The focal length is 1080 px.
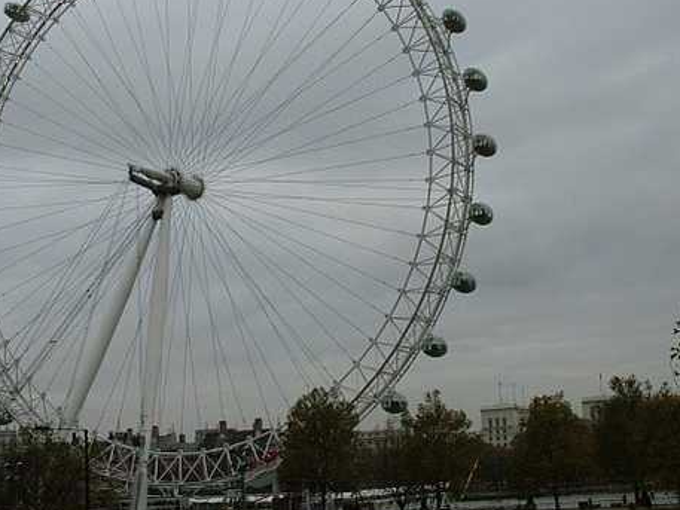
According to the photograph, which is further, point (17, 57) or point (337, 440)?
point (337, 440)

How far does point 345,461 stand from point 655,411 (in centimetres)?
2176

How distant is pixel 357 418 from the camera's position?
58.6m

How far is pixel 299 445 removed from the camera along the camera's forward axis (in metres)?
74.3

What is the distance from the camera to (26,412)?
198 ft

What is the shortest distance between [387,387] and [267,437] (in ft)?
56.3

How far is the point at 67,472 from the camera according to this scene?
48852 millimetres

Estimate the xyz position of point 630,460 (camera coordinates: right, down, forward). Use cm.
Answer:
(2056, 1454, 7708)

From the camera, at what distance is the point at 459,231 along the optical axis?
5060 centimetres

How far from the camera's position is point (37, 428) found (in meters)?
54.2

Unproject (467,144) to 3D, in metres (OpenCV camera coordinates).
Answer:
(6.04, -5.20, 50.72)

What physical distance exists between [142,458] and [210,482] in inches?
408

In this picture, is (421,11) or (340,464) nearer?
(421,11)

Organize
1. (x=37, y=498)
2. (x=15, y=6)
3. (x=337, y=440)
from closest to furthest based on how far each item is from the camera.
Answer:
1. (x=37, y=498)
2. (x=15, y=6)
3. (x=337, y=440)

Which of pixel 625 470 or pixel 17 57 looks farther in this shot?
pixel 625 470

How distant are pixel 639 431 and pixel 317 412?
22371mm

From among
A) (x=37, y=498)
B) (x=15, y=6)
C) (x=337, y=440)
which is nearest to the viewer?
(x=37, y=498)

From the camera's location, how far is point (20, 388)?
198 ft

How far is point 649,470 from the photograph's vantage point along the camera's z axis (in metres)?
72.6

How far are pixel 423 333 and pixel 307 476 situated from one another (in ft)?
95.6

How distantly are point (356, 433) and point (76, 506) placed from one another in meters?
31.5

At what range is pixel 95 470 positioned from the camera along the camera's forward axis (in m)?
60.3

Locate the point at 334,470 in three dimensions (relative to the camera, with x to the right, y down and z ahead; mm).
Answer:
(-423, 15066, 75745)
